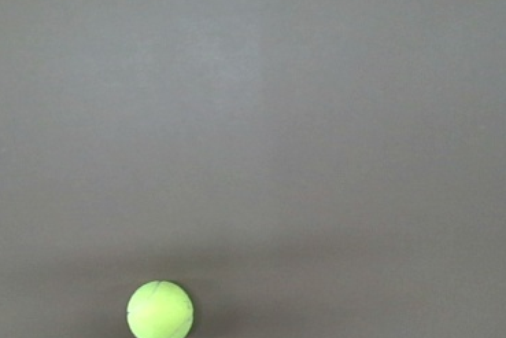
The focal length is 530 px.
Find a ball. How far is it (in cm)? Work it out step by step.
Location: (161, 313)
Edge pixels: (126, 314), (195, 314)
Size in pixels = 195 - 126 = 69 px
Physical size ≈ 6.7 cm
Depth = focal length × physical size / size in pixels = 530 × 6.7 / 69 = 51.5 cm
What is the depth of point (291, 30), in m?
0.507
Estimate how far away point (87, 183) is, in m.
0.530
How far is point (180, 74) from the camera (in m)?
0.514
